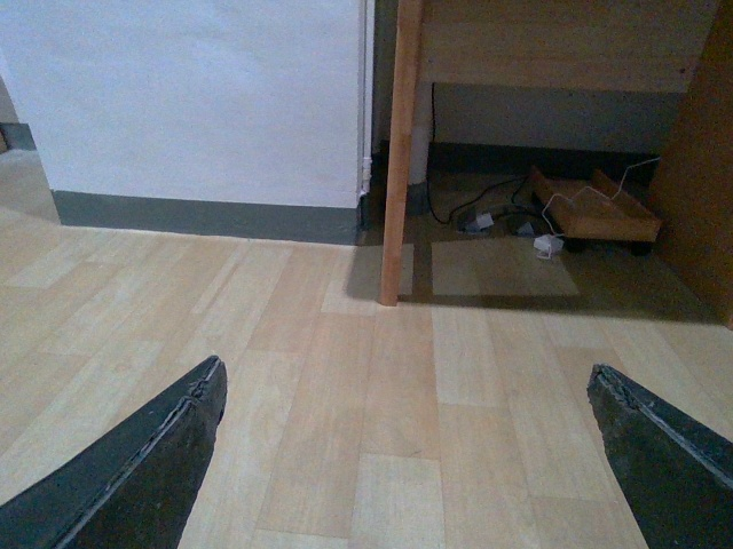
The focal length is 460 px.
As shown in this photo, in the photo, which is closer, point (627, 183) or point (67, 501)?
point (67, 501)

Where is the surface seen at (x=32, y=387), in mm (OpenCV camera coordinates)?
(-576, 184, 783)

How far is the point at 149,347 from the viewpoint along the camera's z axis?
88.1cm

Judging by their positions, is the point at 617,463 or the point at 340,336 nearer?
the point at 617,463

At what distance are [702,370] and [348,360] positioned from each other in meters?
0.678

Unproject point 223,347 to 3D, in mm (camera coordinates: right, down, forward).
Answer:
(-276, 129, 888)

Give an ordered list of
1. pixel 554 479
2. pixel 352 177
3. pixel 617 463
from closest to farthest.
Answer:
1. pixel 617 463
2. pixel 554 479
3. pixel 352 177

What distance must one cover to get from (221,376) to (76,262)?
126.4 centimetres

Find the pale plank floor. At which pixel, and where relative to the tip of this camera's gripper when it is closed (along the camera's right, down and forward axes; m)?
[378, 459], offset (0.010, 0.245, 0.579)

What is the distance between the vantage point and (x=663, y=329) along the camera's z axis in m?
0.977

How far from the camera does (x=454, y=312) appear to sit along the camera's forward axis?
3.312 ft

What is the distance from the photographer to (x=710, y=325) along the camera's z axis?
3.259ft

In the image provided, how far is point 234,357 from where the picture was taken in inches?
34.01

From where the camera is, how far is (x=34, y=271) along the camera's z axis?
110.5cm

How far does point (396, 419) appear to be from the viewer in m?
0.750

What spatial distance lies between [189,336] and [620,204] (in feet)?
4.043

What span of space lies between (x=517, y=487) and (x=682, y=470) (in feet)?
2.120

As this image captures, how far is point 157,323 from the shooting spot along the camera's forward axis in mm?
945
